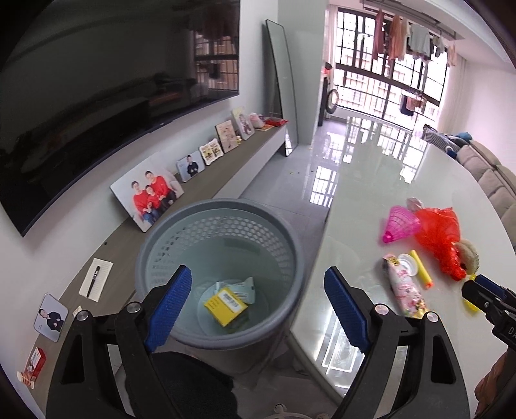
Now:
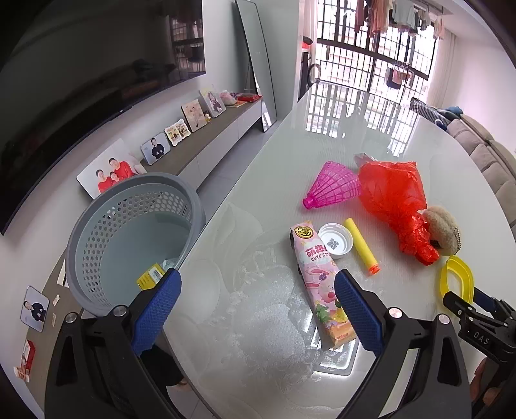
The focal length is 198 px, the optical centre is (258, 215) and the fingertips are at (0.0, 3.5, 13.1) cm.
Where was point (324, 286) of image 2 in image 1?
[409, 297]
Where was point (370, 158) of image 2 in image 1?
[419, 202]
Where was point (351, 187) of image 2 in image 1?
[414, 227]
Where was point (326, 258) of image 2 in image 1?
[408, 278]
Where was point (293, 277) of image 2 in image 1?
[386, 292]
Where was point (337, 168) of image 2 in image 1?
[403, 211]
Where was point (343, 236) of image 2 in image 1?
[410, 263]
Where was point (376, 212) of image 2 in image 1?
[425, 244]
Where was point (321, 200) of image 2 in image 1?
[396, 236]
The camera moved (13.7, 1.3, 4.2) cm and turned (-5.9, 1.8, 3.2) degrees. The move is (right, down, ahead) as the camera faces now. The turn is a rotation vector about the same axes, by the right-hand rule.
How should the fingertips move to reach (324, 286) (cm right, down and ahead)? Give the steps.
Match in image 1: (409, 297)
Lens distortion: too large to triangulate
Estimated depth ≈ 15.9 cm
Right of the camera ≈ 5.8 cm
Down from the camera ≈ 6.3 cm
Offset = (right, down, depth) - fingertips = (5.8, 6.3, 15.9) - (0.0, 3.5, 13.1) = (5.8, 2.8, 2.8) cm
Would the fingertips close on that exact spot? no
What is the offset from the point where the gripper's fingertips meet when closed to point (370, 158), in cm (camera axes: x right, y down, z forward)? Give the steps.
Match in image 1: (419, 202)
Lens distortion: too large to triangulate
Estimated depth ≈ 26.5 cm
Right of the camera ≈ 17.6 cm
Down from the camera ≈ -8.8 cm
Offset = (right, down, depth) - fingertips = (17.6, -8.8, 26.5) - (0.0, 3.5, 13.1) = (17.6, -12.3, 13.4) cm
Would the fingertips close on that exact spot? no
